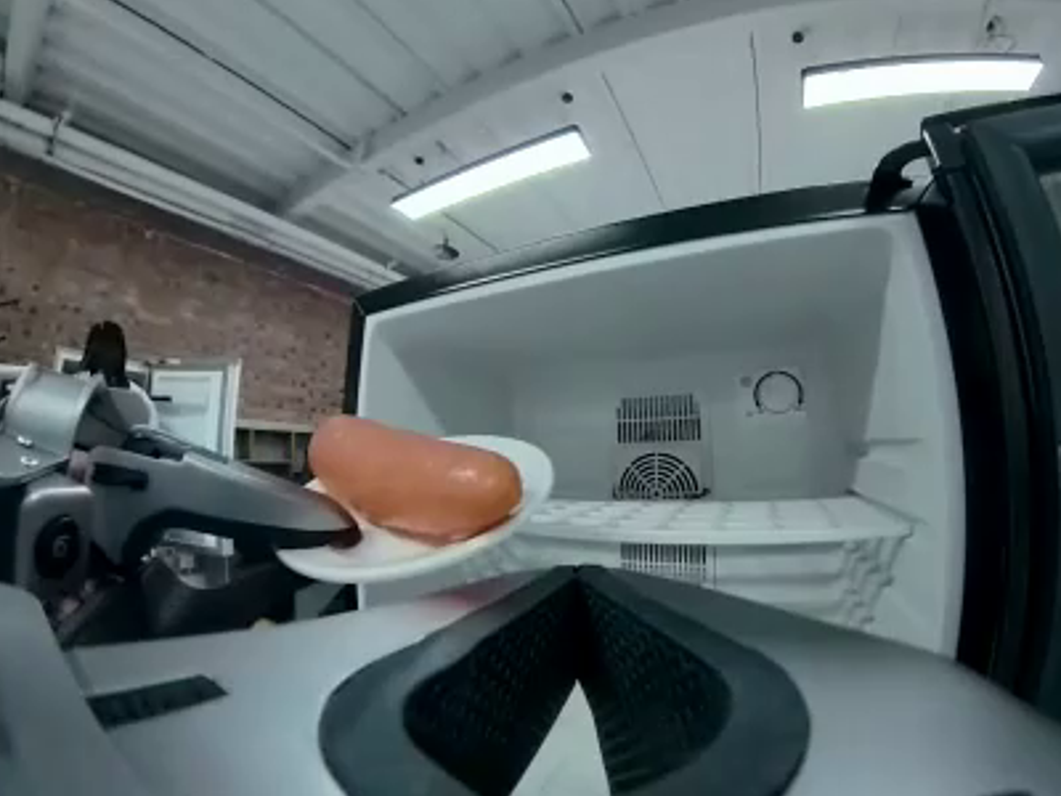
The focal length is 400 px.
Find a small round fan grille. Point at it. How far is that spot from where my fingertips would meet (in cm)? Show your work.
Where the fingertips would meet: pixel (559, 559), depth ≈ 10.7 cm
Small round fan grille: pixel (659, 473), depth ≈ 38.7 cm
Ahead = object depth − fingertip depth = 38.7 − 10.7 = 28.0 cm
Right of the fingertips ≈ 8.2 cm
Down from the fingertips ≈ 4.8 cm
Distance = √(ahead² + right² + down²) = √(28.0² + 8.2² + 4.8²) = 29.6 cm
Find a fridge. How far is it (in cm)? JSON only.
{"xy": [948, 473], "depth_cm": 14.1}
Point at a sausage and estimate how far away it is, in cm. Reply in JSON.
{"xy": [404, 502], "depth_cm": 15.6}
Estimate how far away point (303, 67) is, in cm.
140.5
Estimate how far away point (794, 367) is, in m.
0.35
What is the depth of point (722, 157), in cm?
231.0
